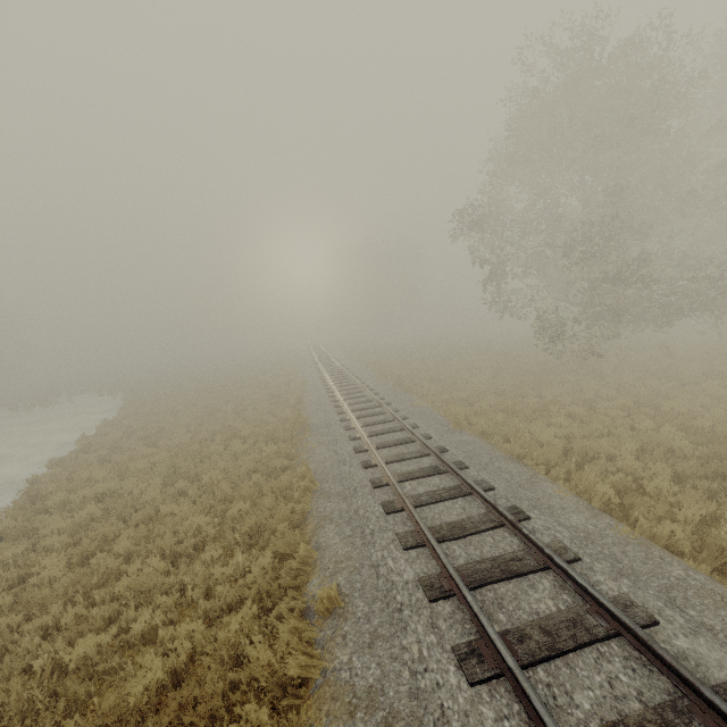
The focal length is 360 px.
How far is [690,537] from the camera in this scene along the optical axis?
21.0 feet

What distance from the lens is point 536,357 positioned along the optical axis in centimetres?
2430

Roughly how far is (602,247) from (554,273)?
31.5ft

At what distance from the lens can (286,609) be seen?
5.55 m

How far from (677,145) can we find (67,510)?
103 ft

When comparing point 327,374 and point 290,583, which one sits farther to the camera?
point 327,374

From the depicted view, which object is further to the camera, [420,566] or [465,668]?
[420,566]

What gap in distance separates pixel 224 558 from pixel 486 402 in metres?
11.0

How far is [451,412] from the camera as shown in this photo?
13.8 meters

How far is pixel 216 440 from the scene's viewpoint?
15586mm

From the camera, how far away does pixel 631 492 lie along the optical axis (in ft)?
25.6

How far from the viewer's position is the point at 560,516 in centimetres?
703

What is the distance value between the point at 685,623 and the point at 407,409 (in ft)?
37.5

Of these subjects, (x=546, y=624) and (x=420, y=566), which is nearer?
(x=546, y=624)

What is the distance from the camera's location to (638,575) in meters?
5.39

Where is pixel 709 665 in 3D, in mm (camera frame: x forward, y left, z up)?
(3906, -3717, -3241)

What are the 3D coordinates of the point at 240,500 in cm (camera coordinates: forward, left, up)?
(993, 337, -374)

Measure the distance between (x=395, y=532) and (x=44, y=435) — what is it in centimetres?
2793

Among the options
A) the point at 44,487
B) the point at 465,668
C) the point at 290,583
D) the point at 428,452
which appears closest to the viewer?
the point at 465,668

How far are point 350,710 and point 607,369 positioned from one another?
19021 millimetres

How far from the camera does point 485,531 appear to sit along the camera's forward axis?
260 inches

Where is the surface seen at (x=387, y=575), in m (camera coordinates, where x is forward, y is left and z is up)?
(5.95, -0.40, -3.47)

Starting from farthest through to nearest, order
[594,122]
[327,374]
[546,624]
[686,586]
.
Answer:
[327,374], [594,122], [686,586], [546,624]
